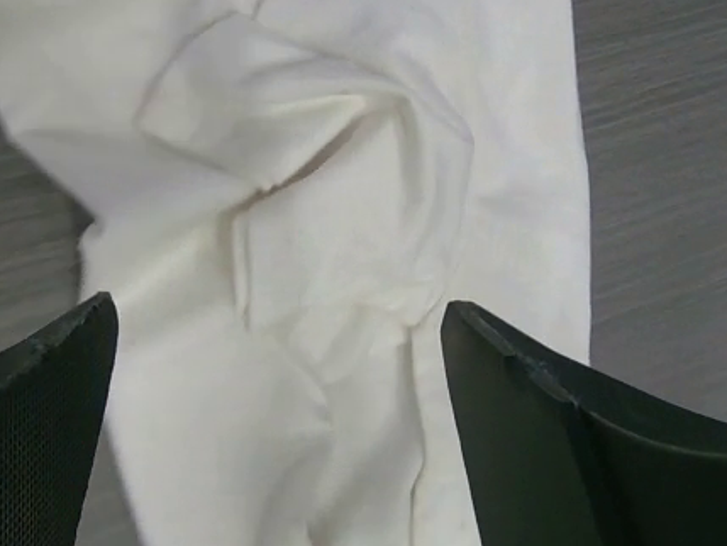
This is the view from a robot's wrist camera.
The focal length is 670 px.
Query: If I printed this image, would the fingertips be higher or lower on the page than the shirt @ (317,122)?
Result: Lower.
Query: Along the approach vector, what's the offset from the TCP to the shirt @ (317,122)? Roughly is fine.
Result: 14 centimeters.
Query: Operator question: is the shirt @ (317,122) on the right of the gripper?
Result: Yes.
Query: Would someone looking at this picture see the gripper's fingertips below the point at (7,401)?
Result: No.
